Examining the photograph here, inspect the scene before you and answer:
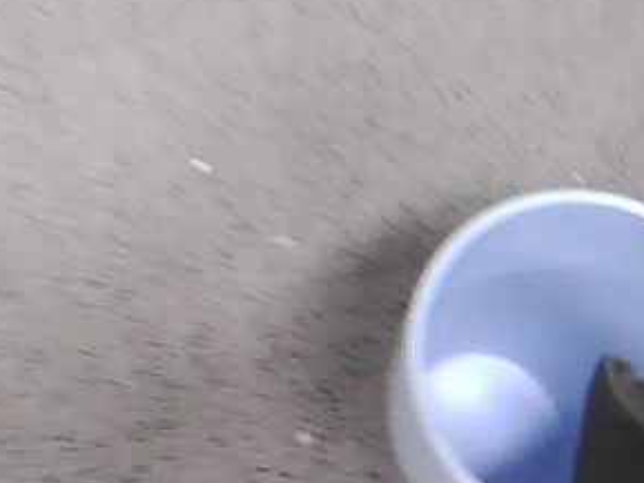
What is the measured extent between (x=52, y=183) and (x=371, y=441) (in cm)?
12.7

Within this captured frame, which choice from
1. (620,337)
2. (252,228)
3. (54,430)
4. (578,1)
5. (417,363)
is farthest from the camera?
(578,1)

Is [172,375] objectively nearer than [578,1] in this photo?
Yes

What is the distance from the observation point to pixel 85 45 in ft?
1.172

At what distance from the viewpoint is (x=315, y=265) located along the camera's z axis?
34.2 cm

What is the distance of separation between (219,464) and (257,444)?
0.012 metres

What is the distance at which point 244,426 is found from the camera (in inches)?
12.78

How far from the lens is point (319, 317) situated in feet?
1.106

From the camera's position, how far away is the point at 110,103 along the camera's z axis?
0.352 m

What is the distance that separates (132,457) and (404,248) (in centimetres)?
10.5

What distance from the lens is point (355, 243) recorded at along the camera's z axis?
34.6 centimetres

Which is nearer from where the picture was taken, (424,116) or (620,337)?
(620,337)

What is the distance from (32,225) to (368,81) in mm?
119

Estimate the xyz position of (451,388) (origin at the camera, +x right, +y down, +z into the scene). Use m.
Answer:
(0.039, 0.044, 0.334)

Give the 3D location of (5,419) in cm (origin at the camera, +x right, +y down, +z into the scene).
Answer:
(-9.3, 5.2, 31.9)

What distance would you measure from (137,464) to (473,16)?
0.186m

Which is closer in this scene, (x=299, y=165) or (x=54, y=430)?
(x=54, y=430)

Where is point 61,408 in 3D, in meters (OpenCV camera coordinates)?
(-0.077, 0.049, 0.321)

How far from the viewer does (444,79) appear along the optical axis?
36.6 centimetres

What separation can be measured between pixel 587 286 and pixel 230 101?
133mm

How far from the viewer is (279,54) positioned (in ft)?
1.192

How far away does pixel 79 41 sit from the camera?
0.358m

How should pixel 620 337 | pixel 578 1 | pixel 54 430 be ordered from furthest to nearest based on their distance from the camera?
1. pixel 578 1
2. pixel 54 430
3. pixel 620 337
